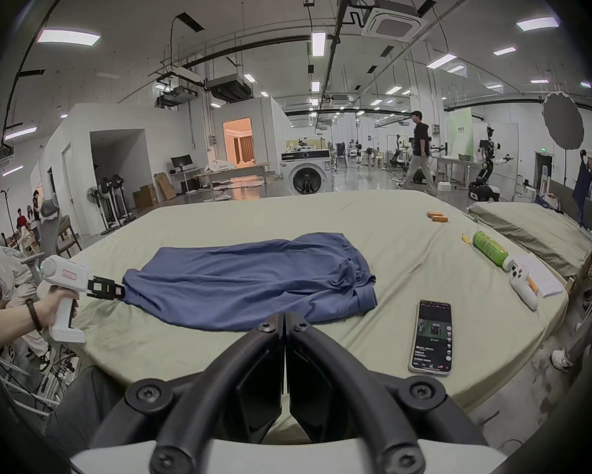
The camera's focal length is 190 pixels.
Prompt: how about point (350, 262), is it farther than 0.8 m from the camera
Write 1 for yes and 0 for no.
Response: 0

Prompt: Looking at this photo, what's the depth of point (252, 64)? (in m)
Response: 5.603

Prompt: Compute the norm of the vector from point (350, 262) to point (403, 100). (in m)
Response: 9.329

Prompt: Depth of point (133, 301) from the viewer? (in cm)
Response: 35.5

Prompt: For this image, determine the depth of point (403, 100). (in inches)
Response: 239.4

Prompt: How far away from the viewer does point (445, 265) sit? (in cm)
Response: 40.2

